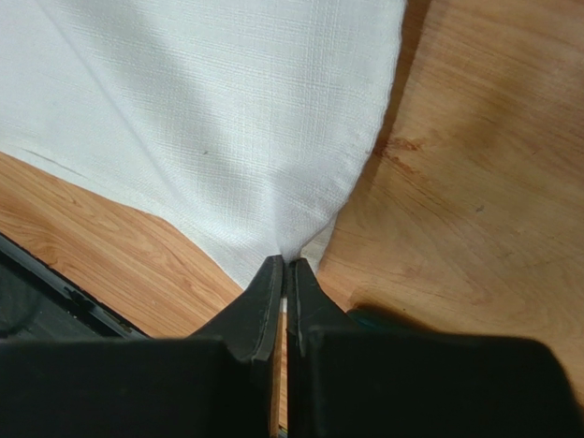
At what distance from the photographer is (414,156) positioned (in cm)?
14.1

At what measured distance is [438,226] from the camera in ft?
0.491

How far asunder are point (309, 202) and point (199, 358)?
130 mm

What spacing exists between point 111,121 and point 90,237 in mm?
94

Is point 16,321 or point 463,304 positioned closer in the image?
point 463,304

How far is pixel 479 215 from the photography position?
141mm

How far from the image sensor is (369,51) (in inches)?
5.08

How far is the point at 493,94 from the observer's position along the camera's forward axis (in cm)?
12.2

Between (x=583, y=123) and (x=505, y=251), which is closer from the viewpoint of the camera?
(x=583, y=123)

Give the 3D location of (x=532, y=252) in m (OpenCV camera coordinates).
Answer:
(0.083, 0.011, 0.139)

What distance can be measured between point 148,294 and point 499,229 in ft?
0.675

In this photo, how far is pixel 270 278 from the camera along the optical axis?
118mm

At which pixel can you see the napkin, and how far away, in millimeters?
(199, 99), 166 millimeters

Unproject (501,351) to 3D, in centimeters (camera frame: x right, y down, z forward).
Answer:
(1.7, 1.1, 3.3)

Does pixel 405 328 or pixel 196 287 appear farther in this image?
pixel 196 287

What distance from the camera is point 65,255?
0.279 meters

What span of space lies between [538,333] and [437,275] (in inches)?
1.66

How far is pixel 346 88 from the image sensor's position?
5.42 inches
